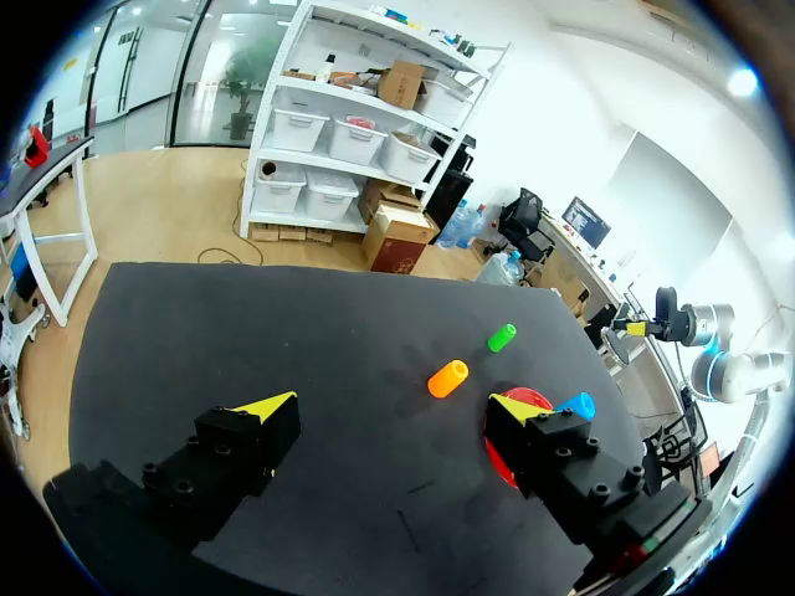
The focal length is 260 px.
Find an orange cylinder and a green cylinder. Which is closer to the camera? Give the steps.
Orange cylinder: pixel (454, 373), depth ≈ 31.2 cm
Green cylinder: pixel (506, 334), depth ≈ 43.6 cm
Comparison: 31.2 < 43.6
Closer to the camera: orange cylinder
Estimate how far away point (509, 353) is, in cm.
46.1
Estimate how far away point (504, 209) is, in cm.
263.3
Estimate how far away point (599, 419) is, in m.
0.44
